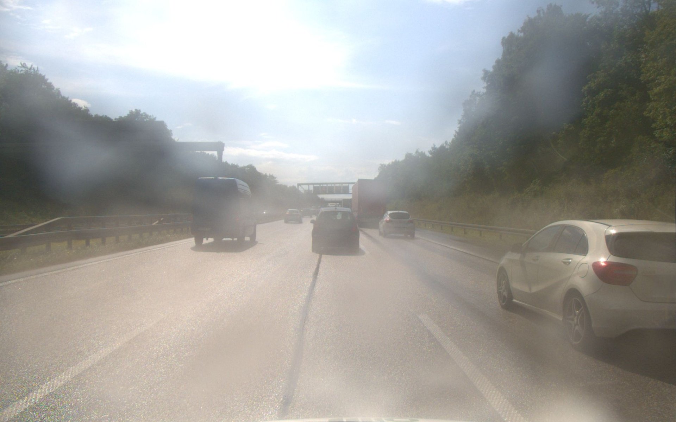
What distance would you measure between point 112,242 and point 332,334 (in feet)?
55.9

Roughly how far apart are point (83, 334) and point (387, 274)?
815 cm

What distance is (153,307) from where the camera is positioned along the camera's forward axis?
8.59 metres

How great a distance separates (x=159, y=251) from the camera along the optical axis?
2002cm

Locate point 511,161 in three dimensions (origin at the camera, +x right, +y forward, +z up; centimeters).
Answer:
(1317, 4455, 348)

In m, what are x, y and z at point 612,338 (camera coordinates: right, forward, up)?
(2.72, 5.75, -1.27)

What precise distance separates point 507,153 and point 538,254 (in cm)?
4256

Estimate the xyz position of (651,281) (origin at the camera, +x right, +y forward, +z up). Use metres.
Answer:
(2.88, 5.32, -0.66)

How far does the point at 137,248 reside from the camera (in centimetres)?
2136

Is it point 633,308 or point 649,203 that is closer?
point 633,308

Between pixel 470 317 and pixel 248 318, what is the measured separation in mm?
3274

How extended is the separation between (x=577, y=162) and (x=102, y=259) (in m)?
28.0

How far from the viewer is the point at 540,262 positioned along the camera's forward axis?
24.9ft

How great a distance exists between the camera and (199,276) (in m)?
12.7

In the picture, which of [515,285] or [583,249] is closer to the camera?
[583,249]

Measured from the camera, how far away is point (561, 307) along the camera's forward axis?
22.8ft

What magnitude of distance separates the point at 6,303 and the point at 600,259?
8.68 m

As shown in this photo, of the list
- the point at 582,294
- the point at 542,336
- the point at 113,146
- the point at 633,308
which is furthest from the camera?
the point at 113,146

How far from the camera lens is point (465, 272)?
563 inches

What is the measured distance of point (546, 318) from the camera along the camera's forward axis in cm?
799

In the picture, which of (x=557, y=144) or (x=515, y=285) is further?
(x=557, y=144)

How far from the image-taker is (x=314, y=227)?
20142 mm

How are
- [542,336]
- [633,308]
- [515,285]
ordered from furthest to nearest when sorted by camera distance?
[515,285] → [542,336] → [633,308]
